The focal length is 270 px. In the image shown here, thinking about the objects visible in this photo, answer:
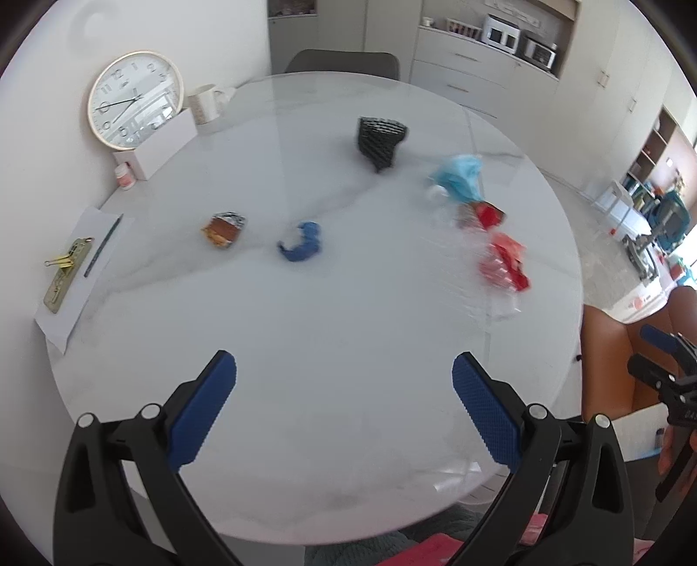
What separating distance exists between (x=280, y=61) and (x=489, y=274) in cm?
120.5

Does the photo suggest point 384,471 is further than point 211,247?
No

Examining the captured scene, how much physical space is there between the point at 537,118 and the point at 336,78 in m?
1.970

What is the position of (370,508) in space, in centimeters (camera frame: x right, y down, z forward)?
(2.8, 22.8, 20.3)

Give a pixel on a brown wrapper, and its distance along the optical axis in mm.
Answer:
(224, 229), 349 mm

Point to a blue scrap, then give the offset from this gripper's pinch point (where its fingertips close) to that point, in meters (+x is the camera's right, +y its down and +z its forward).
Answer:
(302, 247), offset (-0.051, -0.083, 0.199)

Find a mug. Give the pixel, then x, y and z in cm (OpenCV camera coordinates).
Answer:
(207,102), at (-36.2, -48.4, 52.1)

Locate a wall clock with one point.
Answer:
(132, 100)

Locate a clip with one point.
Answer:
(70, 278)

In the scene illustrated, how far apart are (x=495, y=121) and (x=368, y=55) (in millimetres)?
1607

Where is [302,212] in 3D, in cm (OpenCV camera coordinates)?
(-6.1, -11.0, 39.2)

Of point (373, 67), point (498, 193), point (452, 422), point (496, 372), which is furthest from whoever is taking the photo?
point (373, 67)

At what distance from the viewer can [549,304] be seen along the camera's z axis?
1.085 ft

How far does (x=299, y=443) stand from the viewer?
0.238 m

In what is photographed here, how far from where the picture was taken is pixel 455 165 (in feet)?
1.212

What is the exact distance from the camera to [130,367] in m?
0.258

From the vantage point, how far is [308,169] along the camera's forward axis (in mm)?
450

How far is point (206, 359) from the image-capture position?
276mm

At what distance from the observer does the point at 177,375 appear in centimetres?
26.2

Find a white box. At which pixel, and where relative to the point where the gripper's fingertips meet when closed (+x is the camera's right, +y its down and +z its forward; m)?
[156, 146], offset (-0.416, -0.345, 0.299)

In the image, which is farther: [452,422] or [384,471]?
[452,422]

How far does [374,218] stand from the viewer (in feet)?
1.283

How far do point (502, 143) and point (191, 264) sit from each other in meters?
0.799
